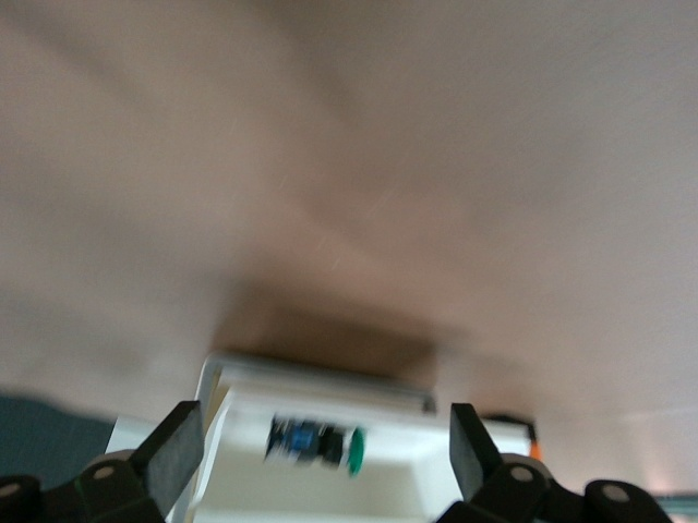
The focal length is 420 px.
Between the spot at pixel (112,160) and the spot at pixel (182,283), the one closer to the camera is the spot at pixel (112,160).
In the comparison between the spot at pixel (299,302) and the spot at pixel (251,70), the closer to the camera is the spot at pixel (251,70).
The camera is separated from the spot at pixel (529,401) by 54.4 centimeters.
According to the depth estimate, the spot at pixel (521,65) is 17.0 centimeters from the camera.
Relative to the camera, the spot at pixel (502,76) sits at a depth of 17.4 centimeters.
